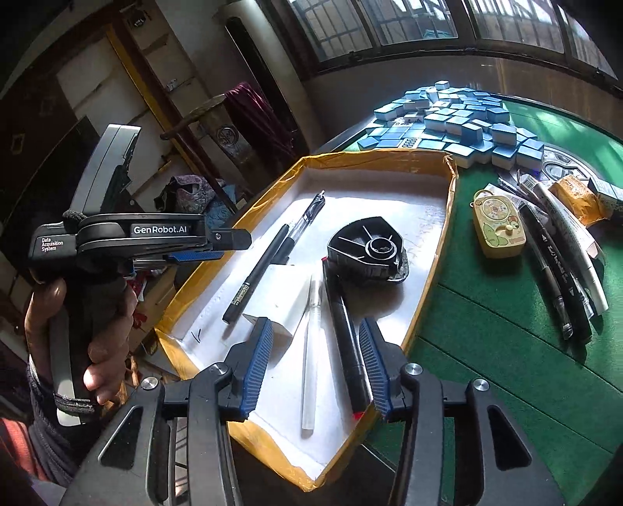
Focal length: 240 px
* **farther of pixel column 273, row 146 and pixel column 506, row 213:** Pixel column 273, row 146
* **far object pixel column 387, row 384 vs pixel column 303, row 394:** Pixel column 303, row 394
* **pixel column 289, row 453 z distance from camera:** 127mm
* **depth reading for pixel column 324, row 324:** 192mm
